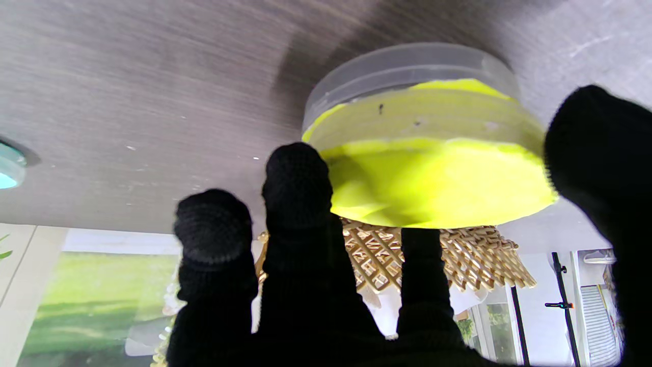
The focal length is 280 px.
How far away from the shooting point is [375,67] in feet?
0.285

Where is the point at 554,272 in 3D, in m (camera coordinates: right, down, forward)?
(1.293, 0.534, 1.606)

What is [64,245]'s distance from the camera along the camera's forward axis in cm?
44.0

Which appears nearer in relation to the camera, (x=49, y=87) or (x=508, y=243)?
(x=49, y=87)

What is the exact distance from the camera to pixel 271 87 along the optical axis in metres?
0.106

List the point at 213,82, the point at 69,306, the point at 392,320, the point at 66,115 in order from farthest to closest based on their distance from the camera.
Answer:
1. the point at 392,320
2. the point at 69,306
3. the point at 66,115
4. the point at 213,82

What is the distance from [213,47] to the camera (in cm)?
8.7

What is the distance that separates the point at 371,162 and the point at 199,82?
0.071 metres

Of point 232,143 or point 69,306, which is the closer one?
point 232,143

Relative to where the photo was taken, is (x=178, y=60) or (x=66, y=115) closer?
(x=178, y=60)

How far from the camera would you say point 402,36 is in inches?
3.26

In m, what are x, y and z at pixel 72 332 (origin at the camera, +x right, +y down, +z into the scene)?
(-0.384, 0.223, 0.403)

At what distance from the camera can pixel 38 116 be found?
125 mm

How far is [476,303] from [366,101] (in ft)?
4.237

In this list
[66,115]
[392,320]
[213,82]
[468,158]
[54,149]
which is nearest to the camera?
[468,158]

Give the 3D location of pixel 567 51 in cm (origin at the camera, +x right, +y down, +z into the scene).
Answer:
(7.5, -4.2, 8.8)

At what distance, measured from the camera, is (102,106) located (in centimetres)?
11.7

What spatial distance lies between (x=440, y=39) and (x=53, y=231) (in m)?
0.614

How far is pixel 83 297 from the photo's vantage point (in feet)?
1.394

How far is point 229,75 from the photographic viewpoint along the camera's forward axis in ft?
0.325

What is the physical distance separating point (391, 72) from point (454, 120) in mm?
24

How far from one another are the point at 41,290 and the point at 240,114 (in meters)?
0.522

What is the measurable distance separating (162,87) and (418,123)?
0.312 feet
